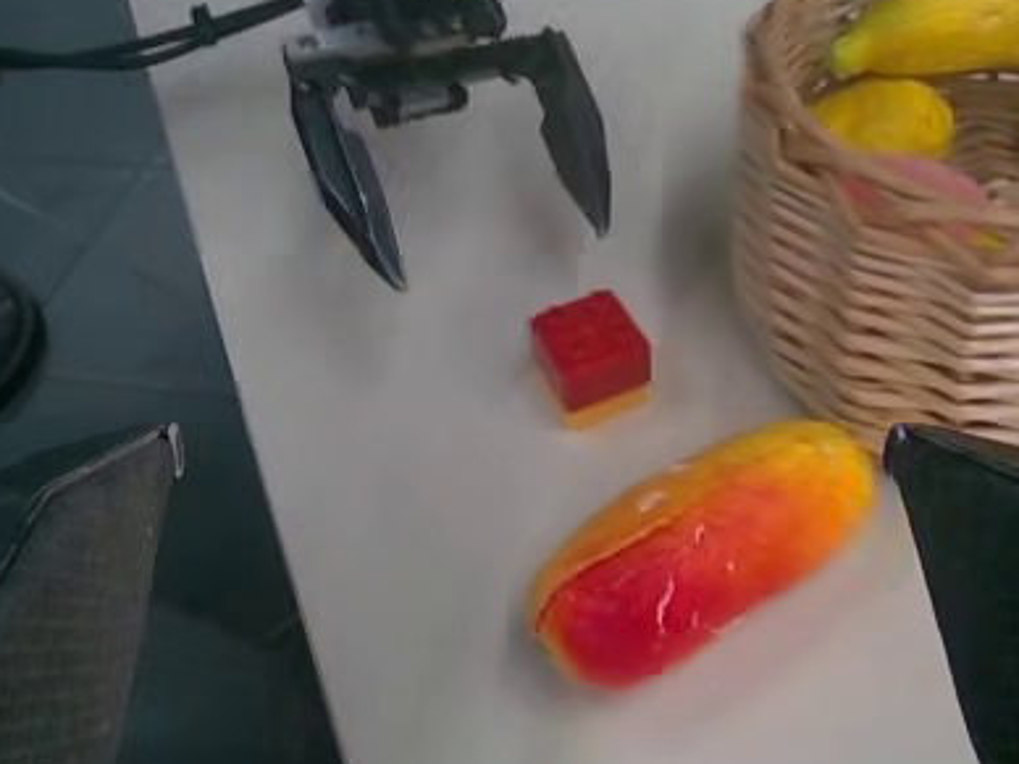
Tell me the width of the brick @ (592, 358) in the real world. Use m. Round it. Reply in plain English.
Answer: In reality, the brick @ (592, 358) is 0.03 m wide.
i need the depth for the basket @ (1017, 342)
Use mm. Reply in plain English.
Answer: The basket @ (1017, 342) sits 258 mm from the camera.
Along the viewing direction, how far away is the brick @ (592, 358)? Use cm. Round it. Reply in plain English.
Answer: In this image, the depth of the brick @ (592, 358) is roughly 33 cm.
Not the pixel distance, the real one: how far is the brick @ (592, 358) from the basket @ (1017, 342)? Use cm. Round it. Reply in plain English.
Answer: The brick @ (592, 358) and the basket @ (1017, 342) sit about 12 cm from each other.
